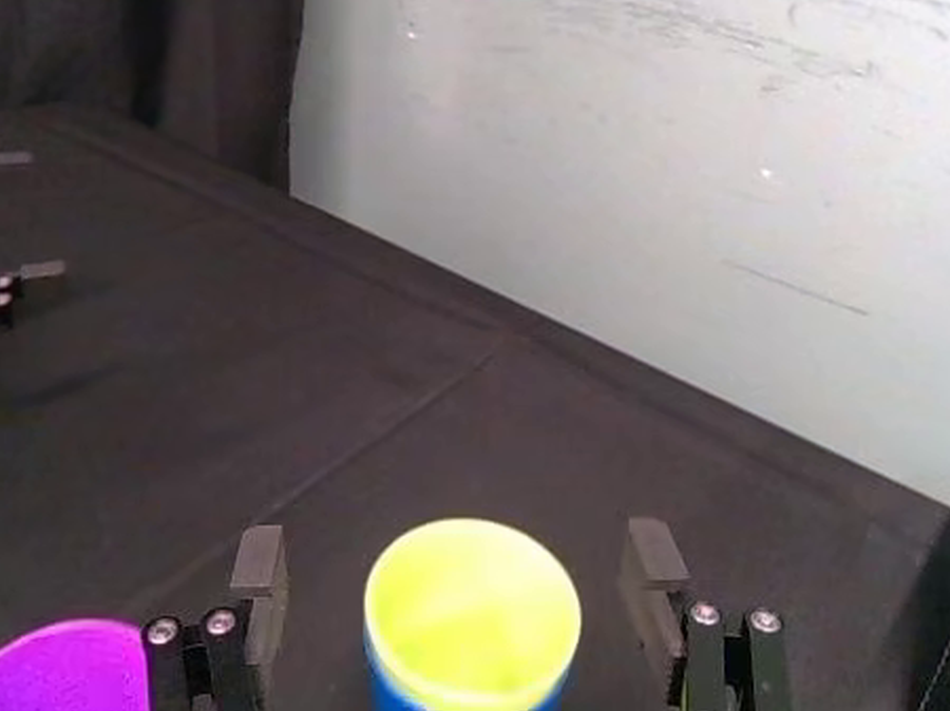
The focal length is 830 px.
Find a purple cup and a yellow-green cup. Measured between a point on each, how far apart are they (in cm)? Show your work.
Purple cup: pixel (34, 707), depth ≈ 24.8 cm
Yellow-green cup: pixel (473, 608), depth ≈ 26.4 cm
Difference across the image ≈ 13.5 cm
Depth difference = 26.4 - 24.8 = 1.6 cm
Straight-line distance = √(difference across the image² + depth difference²) = √(13.5² + 1.6²) = 13.6 cm
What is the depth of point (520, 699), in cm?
22.9
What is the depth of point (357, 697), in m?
0.318
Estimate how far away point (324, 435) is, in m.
0.443
